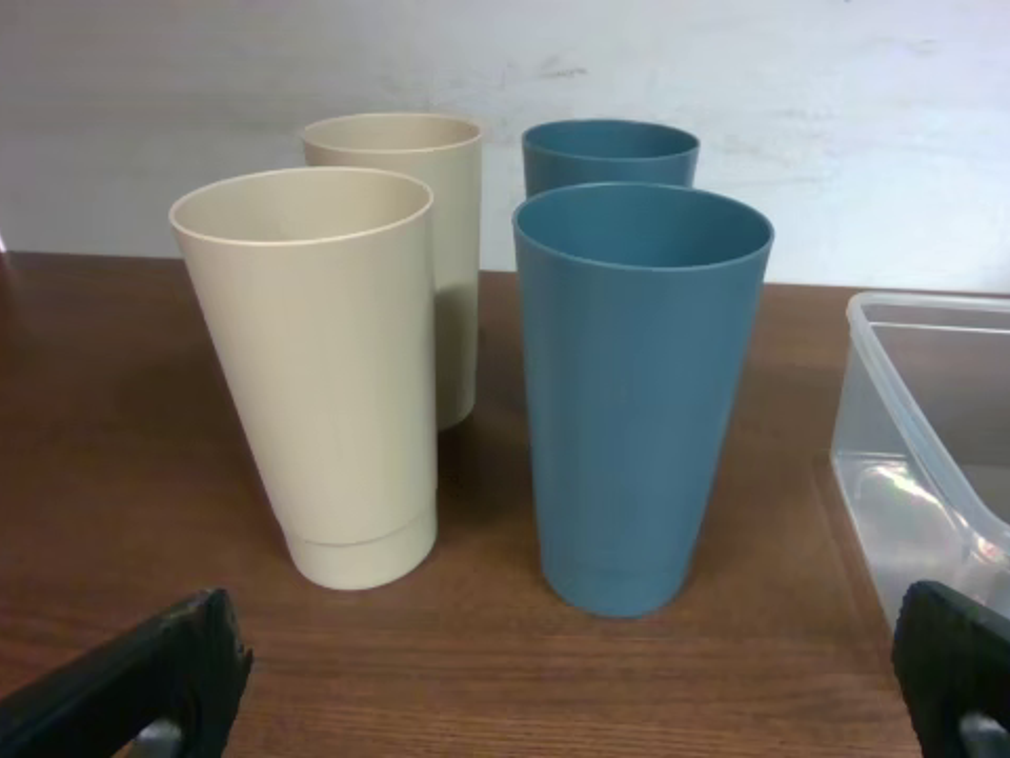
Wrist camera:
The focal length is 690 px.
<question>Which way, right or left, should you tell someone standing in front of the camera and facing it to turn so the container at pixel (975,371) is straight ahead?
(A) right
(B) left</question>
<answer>(B) left</answer>
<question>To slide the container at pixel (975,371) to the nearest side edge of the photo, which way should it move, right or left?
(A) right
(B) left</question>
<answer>(A) right</answer>
